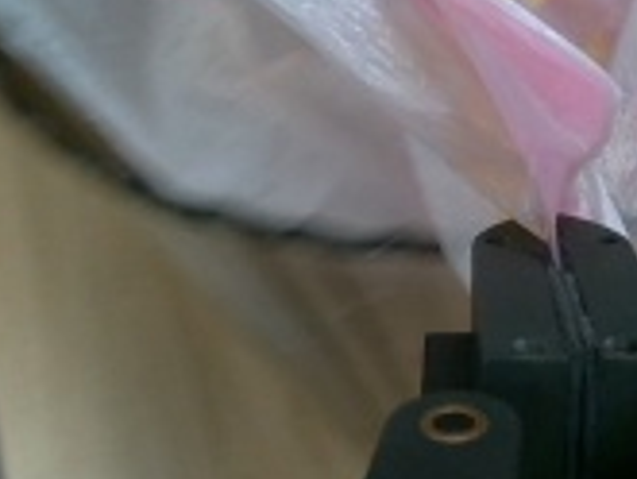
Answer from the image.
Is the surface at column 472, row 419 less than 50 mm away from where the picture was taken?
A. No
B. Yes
A.

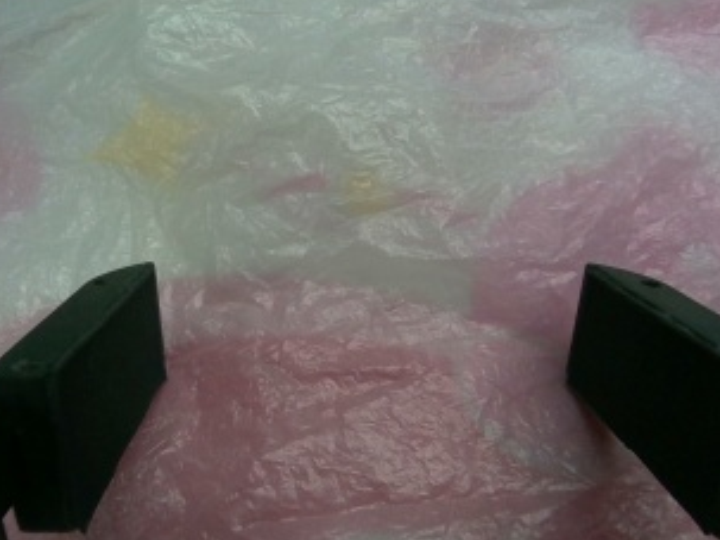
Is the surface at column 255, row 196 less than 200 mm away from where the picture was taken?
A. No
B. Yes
B.

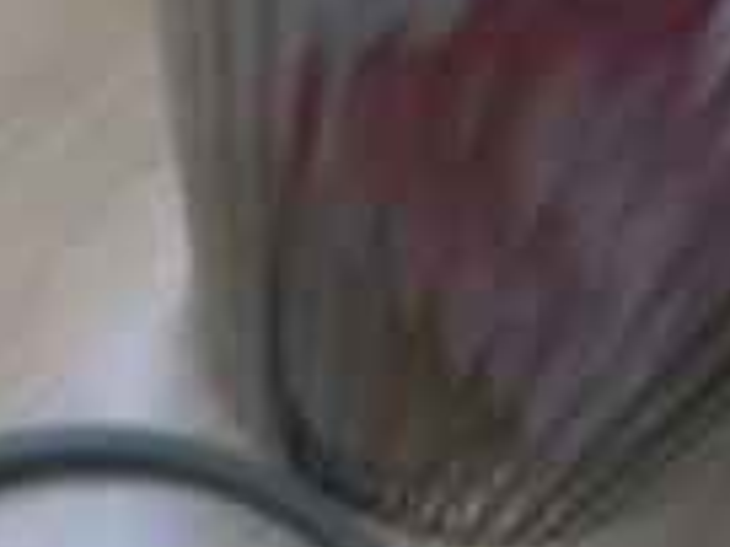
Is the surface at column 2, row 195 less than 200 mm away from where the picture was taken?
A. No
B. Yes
A.

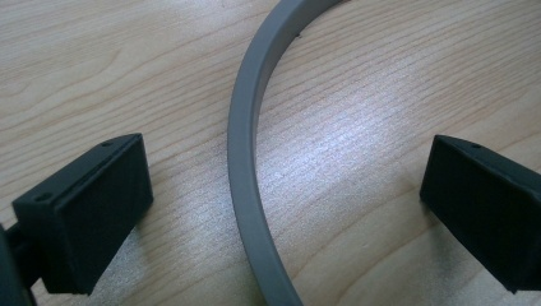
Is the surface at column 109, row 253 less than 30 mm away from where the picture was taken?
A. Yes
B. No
B.

